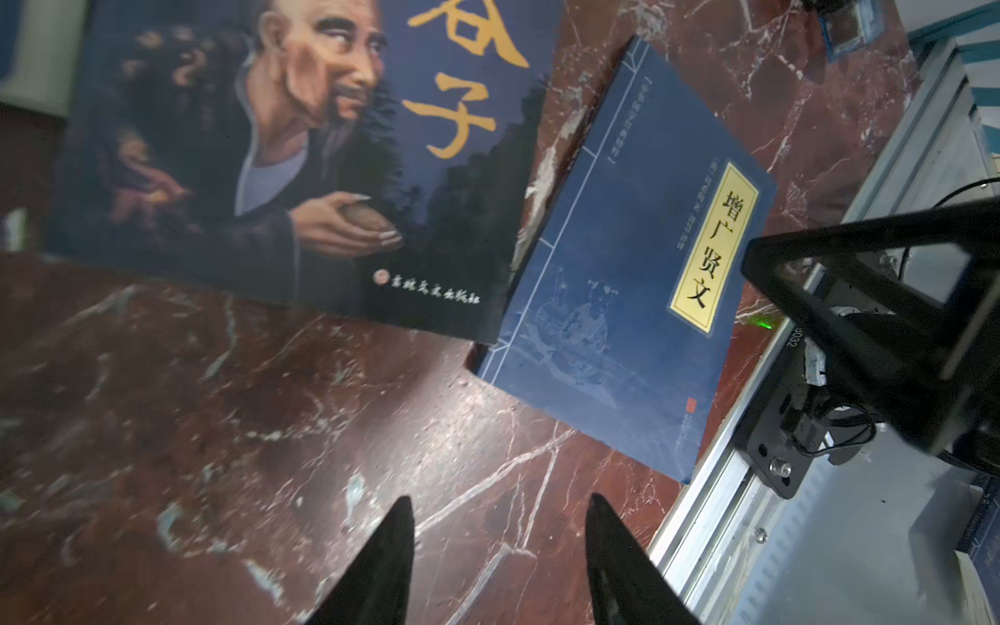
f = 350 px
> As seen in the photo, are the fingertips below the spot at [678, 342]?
Yes.
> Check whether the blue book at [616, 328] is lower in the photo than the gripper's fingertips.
No.
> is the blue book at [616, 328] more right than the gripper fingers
Yes.
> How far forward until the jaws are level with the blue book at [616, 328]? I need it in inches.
4 inches forward.
